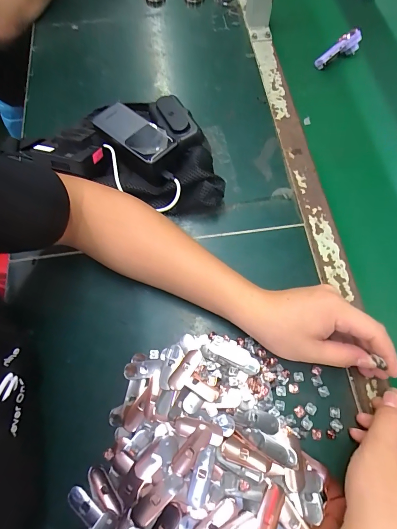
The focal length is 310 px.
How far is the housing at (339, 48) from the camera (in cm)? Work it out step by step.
Edges: (317, 69), (360, 30)
Physical size ≈ 10.4 cm
Apparent size = √((360 - 317)² + (69 - 30)²) = 58 px
Depth = focal length · physical size / apparent size = 310 · 10.4 / 58 = 55.6 cm
